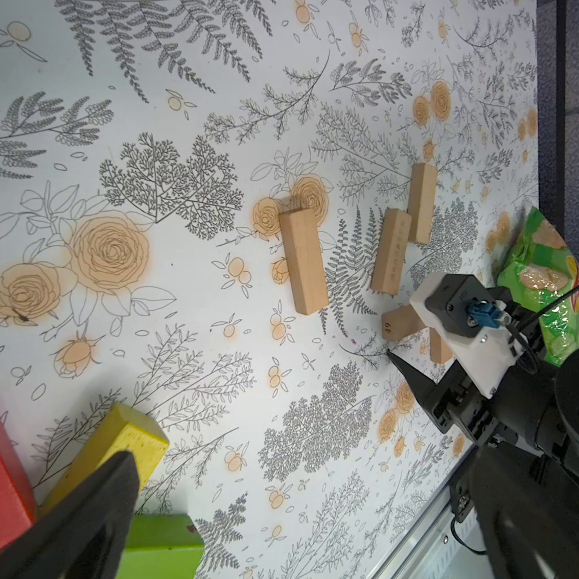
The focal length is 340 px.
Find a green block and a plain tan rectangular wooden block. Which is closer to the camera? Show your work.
Green block: at (163, 548), depth ≈ 19.7 cm
Plain tan rectangular wooden block: at (299, 230), depth ≈ 25.5 cm
Comparison: 19.7 < 25.5
Answer: green block
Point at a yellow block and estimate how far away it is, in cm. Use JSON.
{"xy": [129, 431], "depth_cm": 17.8}
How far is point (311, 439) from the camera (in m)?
0.300
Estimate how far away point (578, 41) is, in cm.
54.0
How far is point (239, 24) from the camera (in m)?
0.227
